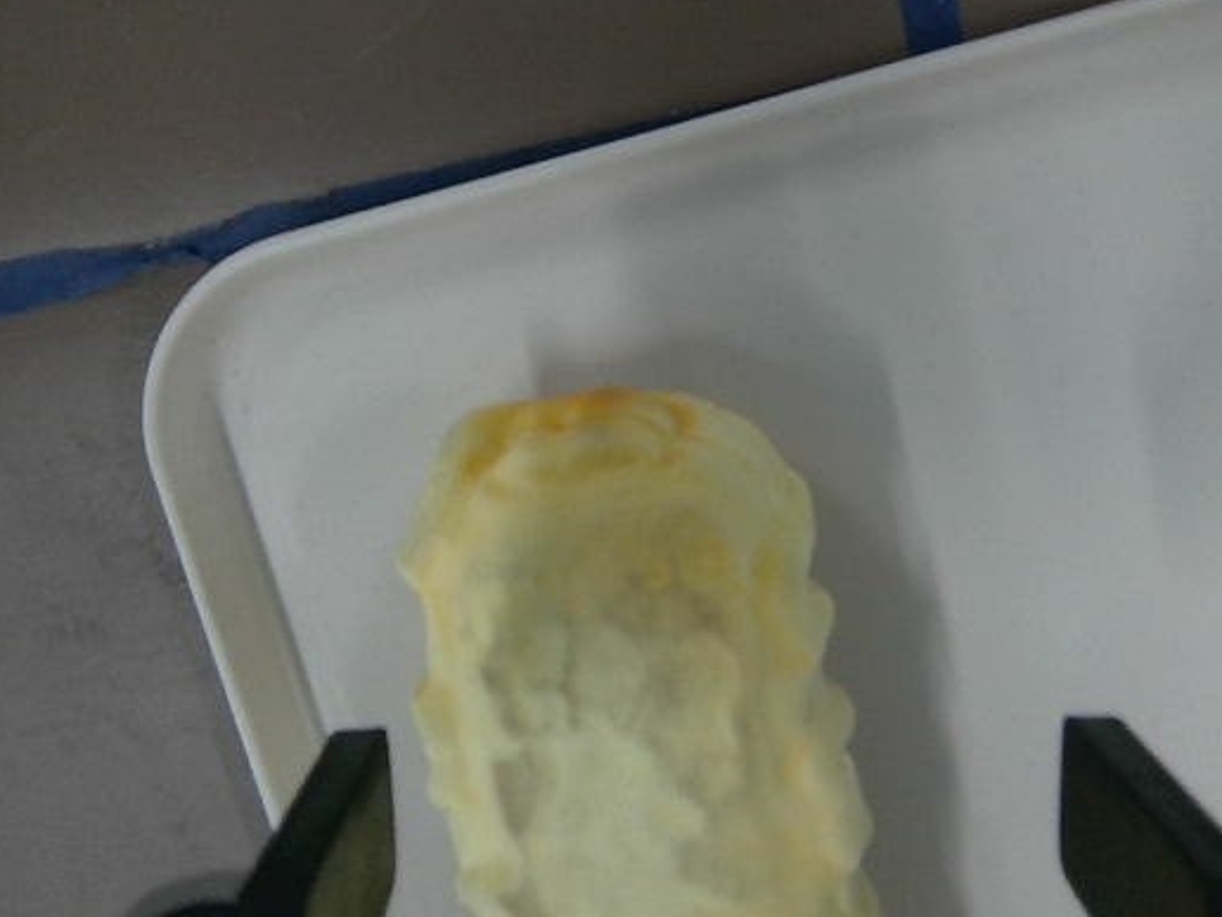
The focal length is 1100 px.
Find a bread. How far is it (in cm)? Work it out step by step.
Pixel: (635, 726)
Edge pixels: (416, 702), (826, 638)
Size in pixels = sqrt((826 - 416)^2 + (702 - 638)^2) = 415 px
True size ≈ 6.5 cm
Distance = focal length * true size / size in pixels = 1100 * 6.5 / 415 = 17.2 cm
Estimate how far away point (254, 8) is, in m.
0.197
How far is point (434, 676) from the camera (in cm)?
17.4
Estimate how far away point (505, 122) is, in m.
0.199
